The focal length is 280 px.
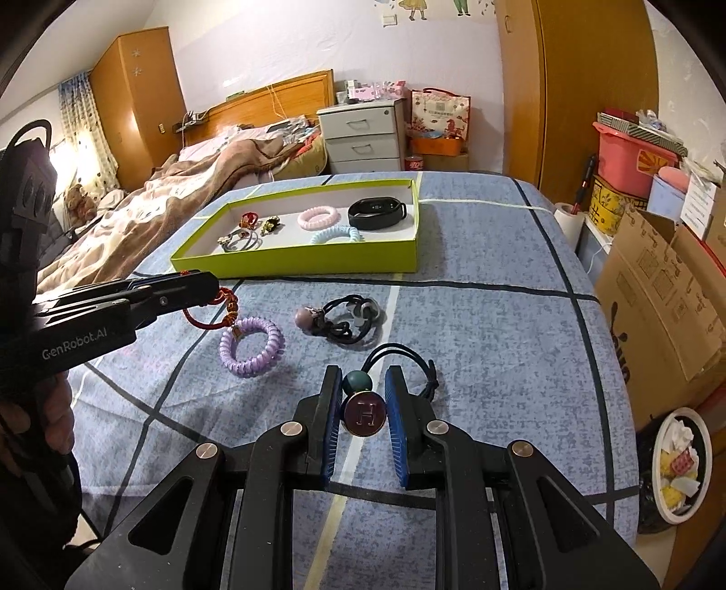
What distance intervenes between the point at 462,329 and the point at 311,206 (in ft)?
0.885

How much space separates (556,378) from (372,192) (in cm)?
29.4

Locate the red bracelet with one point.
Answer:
(231, 315)

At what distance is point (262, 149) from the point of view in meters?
1.198

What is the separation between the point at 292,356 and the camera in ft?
0.632

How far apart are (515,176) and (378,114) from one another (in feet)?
2.463

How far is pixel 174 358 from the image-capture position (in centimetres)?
20.2

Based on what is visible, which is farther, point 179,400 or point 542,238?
point 542,238

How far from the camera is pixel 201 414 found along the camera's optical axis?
162 mm

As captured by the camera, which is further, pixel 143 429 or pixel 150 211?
pixel 150 211

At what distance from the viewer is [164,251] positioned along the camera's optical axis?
0.369 metres

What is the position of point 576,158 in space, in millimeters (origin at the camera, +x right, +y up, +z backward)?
(790, 538, -685)

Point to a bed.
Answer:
(159, 213)

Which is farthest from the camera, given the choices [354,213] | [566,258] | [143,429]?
[354,213]

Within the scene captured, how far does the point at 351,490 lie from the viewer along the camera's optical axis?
0.399 ft

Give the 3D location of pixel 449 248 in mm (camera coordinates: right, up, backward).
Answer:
(85, 54, -257)

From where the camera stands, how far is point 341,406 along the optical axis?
10.3 cm

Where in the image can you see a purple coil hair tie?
[252, 347]

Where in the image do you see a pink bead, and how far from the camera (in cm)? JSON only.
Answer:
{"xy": [305, 319], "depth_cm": 20.5}

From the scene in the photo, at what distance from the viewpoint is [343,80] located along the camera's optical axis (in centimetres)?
137.4

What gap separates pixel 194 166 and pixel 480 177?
1601 mm
